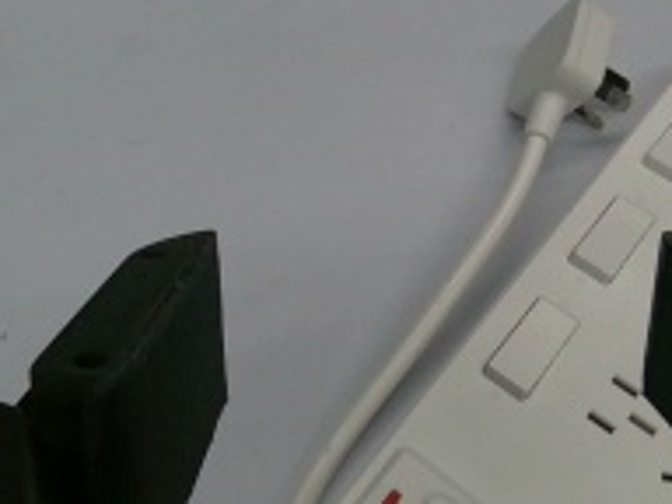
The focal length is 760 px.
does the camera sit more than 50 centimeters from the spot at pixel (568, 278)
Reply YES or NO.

NO

